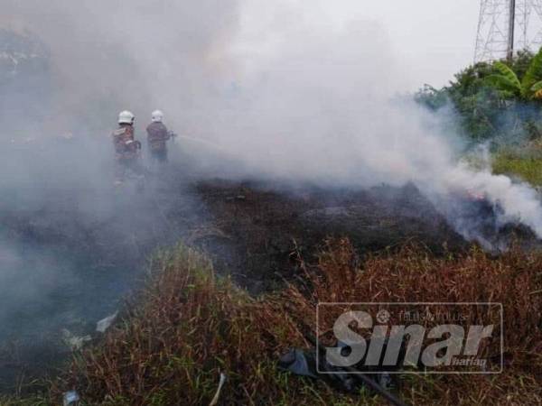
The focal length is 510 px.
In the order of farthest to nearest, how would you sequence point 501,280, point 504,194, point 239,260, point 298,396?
point 504,194 → point 239,260 → point 501,280 → point 298,396

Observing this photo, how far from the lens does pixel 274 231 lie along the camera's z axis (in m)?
7.27

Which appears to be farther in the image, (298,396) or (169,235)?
(169,235)

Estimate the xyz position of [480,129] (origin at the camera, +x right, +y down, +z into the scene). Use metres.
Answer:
(6.14, -2.16, 14.98)

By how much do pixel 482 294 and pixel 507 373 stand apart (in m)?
0.73

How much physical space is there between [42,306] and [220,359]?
235 cm

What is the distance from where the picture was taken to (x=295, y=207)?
856cm

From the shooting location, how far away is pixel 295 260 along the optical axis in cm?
626

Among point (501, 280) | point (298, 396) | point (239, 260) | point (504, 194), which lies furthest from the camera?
point (504, 194)

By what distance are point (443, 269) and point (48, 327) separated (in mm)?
3900

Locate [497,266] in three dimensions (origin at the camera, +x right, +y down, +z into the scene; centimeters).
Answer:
(230, 65, 520)

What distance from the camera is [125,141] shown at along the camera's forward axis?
965 cm

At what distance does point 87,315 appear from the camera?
5176mm

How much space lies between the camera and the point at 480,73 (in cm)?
1934

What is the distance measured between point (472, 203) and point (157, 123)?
256 inches

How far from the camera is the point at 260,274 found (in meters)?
5.90

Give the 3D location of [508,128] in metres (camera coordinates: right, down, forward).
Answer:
(7.38, -2.32, 15.88)

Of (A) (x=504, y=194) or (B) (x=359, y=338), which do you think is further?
(A) (x=504, y=194)

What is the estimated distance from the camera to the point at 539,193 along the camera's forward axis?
26.0 feet

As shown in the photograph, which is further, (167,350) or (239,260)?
(239,260)

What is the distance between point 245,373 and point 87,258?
3175 mm

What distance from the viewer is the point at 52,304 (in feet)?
17.6

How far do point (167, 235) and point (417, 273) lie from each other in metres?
3.39
